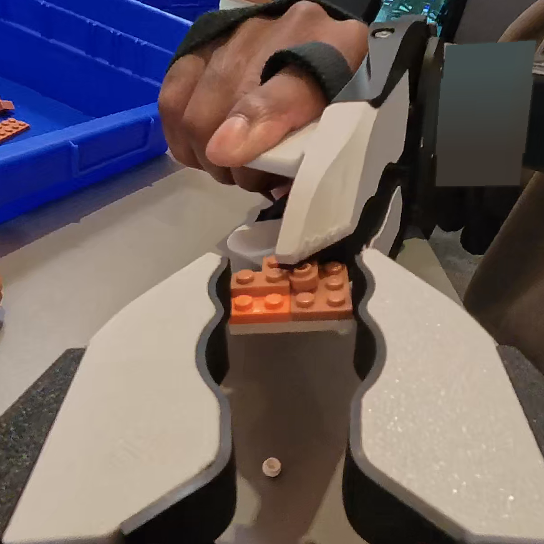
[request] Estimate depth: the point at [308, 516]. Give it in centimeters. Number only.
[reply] 19.9
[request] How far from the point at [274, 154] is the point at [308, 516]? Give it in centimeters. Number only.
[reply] 14.2
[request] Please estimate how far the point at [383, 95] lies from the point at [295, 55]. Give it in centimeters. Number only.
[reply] 3.6
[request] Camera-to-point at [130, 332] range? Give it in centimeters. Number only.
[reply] 9.8
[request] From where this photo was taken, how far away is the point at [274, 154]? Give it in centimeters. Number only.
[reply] 15.7
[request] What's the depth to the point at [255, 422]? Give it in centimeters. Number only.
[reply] 23.1
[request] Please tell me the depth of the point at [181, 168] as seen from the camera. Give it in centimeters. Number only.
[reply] 42.7
